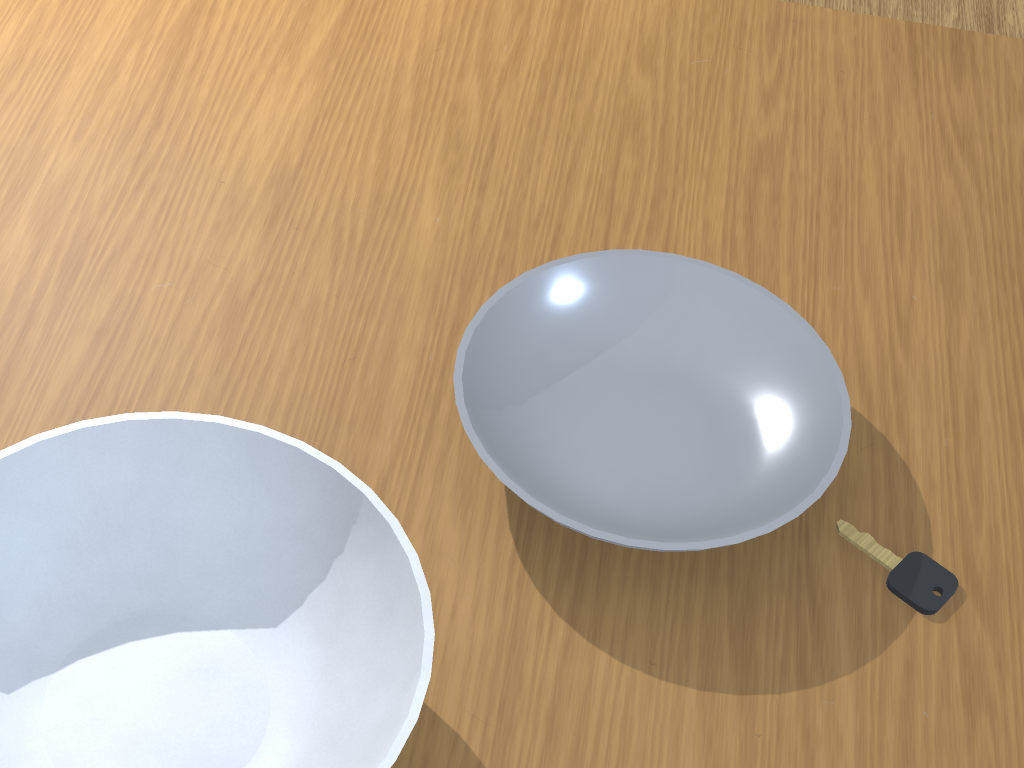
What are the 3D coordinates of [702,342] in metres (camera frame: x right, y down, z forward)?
(0.072, -0.016, 0.636)

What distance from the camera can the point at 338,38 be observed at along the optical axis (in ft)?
2.484

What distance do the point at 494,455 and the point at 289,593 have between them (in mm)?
85

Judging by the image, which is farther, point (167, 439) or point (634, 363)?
point (634, 363)

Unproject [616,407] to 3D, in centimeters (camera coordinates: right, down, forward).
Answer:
(3.8, 0.9, 61.7)

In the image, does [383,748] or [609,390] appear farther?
[609,390]

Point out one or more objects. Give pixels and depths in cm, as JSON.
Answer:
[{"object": "key", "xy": [907, 572], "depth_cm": 58.0}]

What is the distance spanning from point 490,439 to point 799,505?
10.8 centimetres

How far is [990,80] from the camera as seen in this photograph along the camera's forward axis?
2.556 ft

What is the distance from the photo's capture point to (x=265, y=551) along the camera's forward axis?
0.546 metres

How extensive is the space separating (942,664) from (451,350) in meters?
0.212

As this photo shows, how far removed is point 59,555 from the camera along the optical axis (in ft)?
1.765

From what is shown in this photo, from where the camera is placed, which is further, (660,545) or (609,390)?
(609,390)

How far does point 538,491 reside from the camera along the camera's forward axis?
22.70 inches

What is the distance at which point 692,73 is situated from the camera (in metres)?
0.763

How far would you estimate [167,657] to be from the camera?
0.530m

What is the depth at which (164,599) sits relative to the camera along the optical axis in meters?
0.544

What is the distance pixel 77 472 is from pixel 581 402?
0.184 metres
